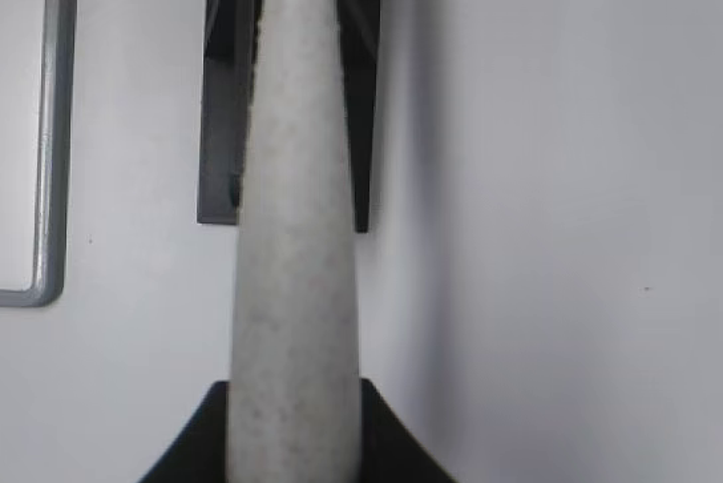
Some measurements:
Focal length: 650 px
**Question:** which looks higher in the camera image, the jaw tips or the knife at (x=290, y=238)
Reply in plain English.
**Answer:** The knife at (x=290, y=238) is higher in the camera image.

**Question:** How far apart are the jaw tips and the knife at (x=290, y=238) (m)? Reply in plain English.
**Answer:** 0.048 m from the fingertips.

